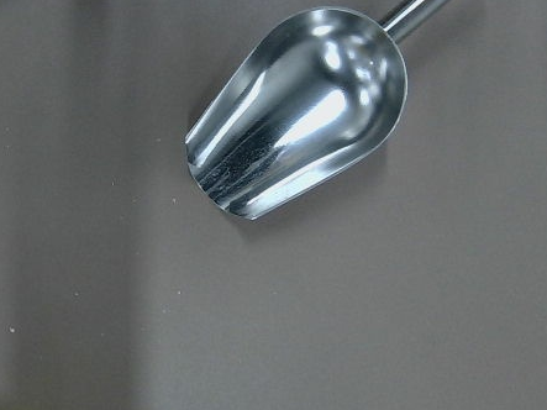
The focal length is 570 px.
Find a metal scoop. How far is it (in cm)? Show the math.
Position in the image: (315, 99)
Opposite edges: (313, 9), (404, 101)
Apparent size = sqrt((404 - 313)^2 + (101 - 9)^2) = 129 px
True size ≈ 7.9 cm
Depth = focal length * true size / apparent size = 570 * 7.9 / 129 = 34.9 cm
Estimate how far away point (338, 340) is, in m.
0.382
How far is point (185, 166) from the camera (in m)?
0.388
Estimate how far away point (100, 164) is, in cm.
39.1
